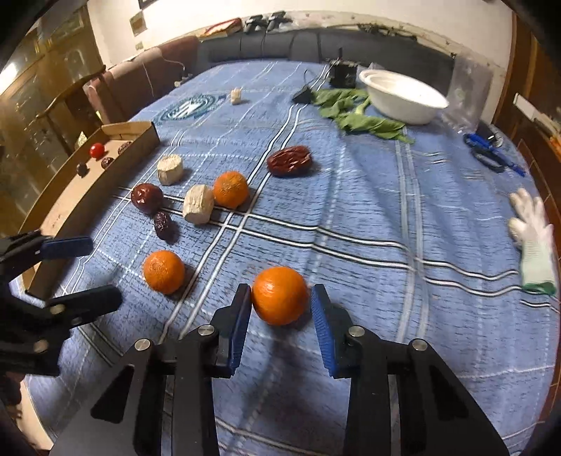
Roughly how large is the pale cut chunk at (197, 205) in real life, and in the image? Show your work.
Real span ~ 3.5 cm
Edges: (192, 224), (204, 184)
Apparent span = sqrt((204 - 192)**2 + (224 - 184)**2) = 42 px
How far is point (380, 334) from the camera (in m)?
0.116
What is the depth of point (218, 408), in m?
0.098
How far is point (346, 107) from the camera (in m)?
0.270
